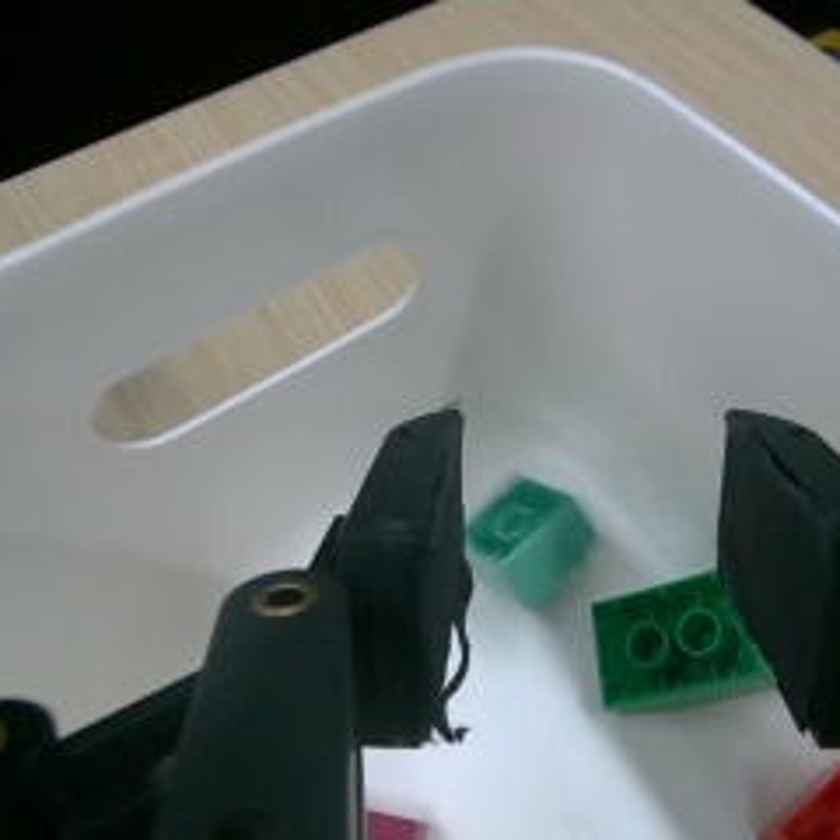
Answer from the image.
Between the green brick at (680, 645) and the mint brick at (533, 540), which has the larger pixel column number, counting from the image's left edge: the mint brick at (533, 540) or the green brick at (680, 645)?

the green brick

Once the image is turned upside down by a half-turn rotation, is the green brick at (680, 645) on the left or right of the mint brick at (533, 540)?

left

